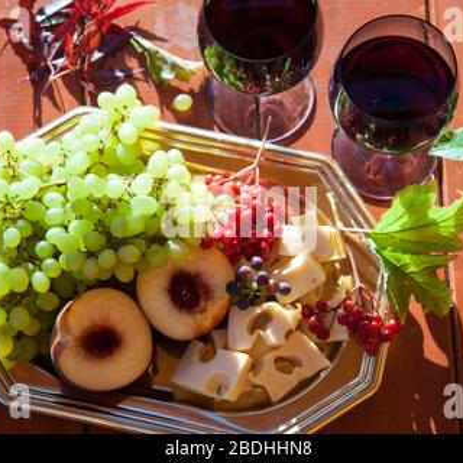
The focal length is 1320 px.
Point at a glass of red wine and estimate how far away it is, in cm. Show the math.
Location: (391, 103)
Edge pixels: (374, 198), (408, 16)
Size in pixels = √((408 − 374)² + (198 − 16)²) = 185 px
Physical size ≈ 13.9 cm
Depth = focal length × physical size / size in pixels = 1320 × 13.9 / 185 = 99.2 cm
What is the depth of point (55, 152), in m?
1.011
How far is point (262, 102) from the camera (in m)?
1.090
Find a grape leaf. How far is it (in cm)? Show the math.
Location: (420, 246)
Edge pixels: (402, 317), (428, 183)
Size in pixels = √((428 − 402)² + (317 − 183)²) = 136 px
Physical size ≈ 10.2 cm
Depth = focal length × physical size / size in pixels = 1320 × 10.2 / 136 = 99.0 cm
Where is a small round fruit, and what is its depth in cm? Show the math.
Location: (102, 340)
Edge pixels: (68, 381), (133, 301)
Size in pixels = √((133 − 68)² + (381 − 301)²) = 103 px
Physical size ≈ 7.8 cm
Depth = focal length × physical size / size in pixels = 1320 × 7.8 / 103 = 100.0 cm
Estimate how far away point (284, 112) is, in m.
1.085
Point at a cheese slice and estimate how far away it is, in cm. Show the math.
Location: (213, 372)
Edge pixels: (178, 368), (248, 376)
Size in pixels = √((248 − 178)² + (376 − 368)²) = 70 px
Physical size ≈ 5.3 cm
Depth = focal length × physical size / size in pixels = 1320 × 5.3 / 70 = 99.9 cm
